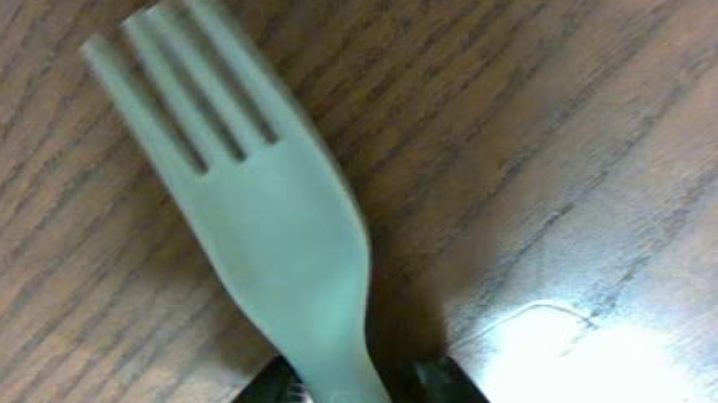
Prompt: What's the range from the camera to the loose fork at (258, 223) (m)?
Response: Its depth is about 0.082 m.

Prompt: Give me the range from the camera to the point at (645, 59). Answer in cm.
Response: It's 7.6 cm away.

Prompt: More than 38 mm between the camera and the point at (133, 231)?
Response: yes

